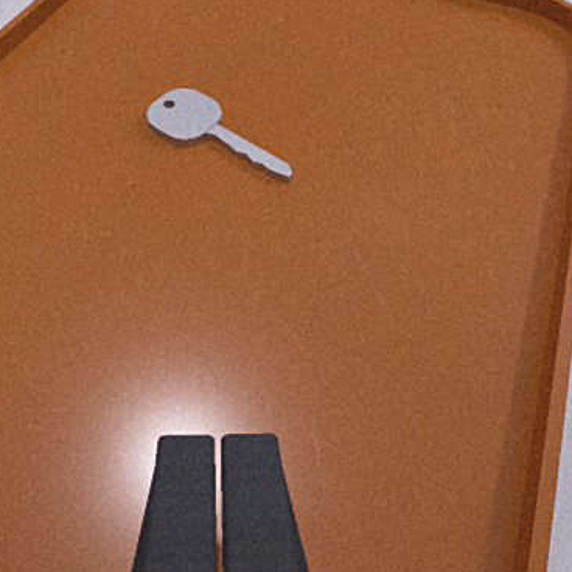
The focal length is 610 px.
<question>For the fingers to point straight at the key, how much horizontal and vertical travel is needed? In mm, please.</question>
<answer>3 mm to the left, 40 mm up</answer>
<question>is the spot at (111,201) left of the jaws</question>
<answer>Yep</answer>
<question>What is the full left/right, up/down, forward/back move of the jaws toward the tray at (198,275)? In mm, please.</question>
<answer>5 mm to the left, 8 mm up, 62 mm forward</answer>
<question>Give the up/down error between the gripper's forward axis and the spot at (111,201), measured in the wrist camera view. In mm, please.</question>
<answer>21 mm up</answer>
